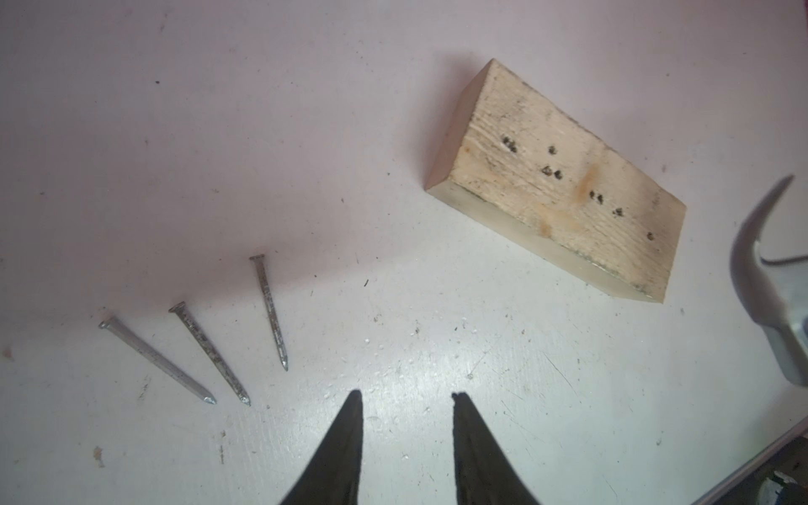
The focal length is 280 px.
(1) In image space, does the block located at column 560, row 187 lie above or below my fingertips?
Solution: above
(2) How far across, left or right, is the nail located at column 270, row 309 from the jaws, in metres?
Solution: 0.080 metres to the left
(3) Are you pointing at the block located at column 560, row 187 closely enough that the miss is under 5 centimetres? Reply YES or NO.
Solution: NO
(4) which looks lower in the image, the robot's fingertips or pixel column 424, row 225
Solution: the robot's fingertips
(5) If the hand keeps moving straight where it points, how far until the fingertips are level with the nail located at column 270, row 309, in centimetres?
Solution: 7.2 centimetres
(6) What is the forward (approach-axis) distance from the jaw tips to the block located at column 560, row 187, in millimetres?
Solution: 123 millimetres
